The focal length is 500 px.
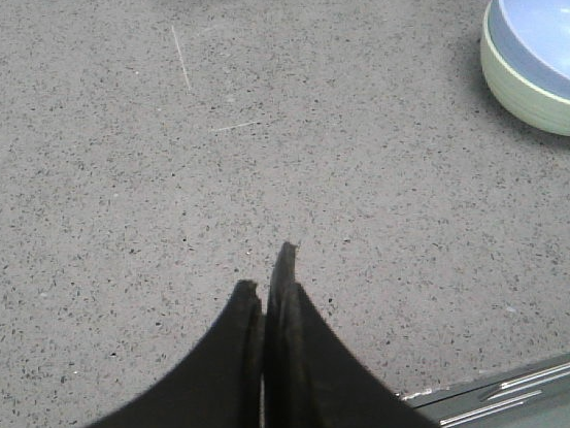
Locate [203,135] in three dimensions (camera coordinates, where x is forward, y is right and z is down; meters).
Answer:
(0.365, -0.059, -0.057)

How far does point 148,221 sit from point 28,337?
3.79 inches

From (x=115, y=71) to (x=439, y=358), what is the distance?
1.029 ft

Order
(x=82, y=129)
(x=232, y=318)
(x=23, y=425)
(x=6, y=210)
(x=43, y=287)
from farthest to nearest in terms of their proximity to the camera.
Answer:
(x=82, y=129) > (x=6, y=210) > (x=43, y=287) > (x=23, y=425) > (x=232, y=318)

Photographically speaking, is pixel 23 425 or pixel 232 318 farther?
pixel 23 425

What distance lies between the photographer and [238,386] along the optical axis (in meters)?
0.074

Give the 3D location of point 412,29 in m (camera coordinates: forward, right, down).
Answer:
(0.420, 0.106, -0.153)

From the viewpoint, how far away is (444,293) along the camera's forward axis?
30.3 cm

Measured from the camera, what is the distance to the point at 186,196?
1.111 feet

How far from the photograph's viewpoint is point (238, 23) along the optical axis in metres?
0.426

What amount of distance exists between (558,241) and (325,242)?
144mm

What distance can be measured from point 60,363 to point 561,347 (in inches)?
10.97

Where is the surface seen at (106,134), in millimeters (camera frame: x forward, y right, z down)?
(367, -130, -58)

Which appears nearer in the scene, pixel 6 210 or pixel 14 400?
pixel 14 400

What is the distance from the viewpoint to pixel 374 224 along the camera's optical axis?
0.327 metres

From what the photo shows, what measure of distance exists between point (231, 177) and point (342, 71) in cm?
12.9

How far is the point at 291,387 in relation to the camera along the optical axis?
81 mm

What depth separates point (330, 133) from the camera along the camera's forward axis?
14.37 inches

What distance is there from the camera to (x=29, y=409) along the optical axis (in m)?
0.272

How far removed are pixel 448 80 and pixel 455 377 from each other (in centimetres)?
22.3

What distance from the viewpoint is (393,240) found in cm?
32.1

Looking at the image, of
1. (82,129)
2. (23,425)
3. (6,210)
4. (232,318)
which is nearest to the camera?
(232,318)

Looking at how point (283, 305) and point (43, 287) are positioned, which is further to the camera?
point (43, 287)
